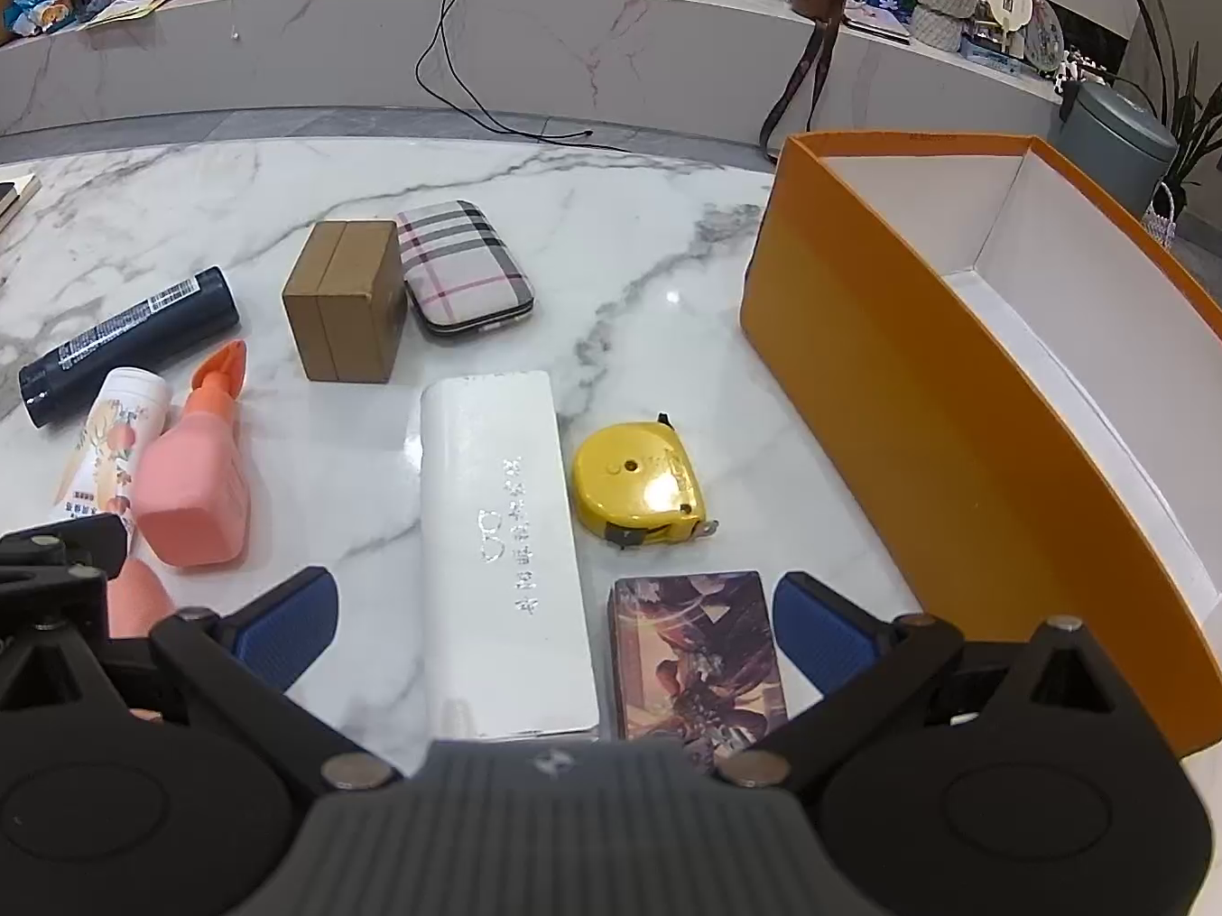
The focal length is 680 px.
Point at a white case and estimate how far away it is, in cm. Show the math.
Location: (505, 557)
Edge pixels: (423, 564), (575, 552)
Apparent size = sqrt((575 - 423)**2 + (564 - 552)**2) = 152 px
Physical size ~ 5.6 cm
Depth = focal length * physical size / apparent size = 680 * 5.6 / 152 = 25.1 cm
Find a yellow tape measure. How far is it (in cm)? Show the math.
Location: (639, 480)
Edge pixels: (614, 424), (654, 545)
Apparent size = sqrt((654 - 614)**2 + (545 - 424)**2) = 127 px
Physical size ~ 5.4 cm
Depth = focal length * physical size / apparent size = 680 * 5.4 / 127 = 28.9 cm
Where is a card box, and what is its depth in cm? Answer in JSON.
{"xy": [695, 652], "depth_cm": 22.2}
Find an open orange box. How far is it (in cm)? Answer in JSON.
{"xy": [911, 385], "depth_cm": 23.5}
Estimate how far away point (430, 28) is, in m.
1.209
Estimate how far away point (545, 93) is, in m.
1.296
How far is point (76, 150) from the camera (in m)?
1.343
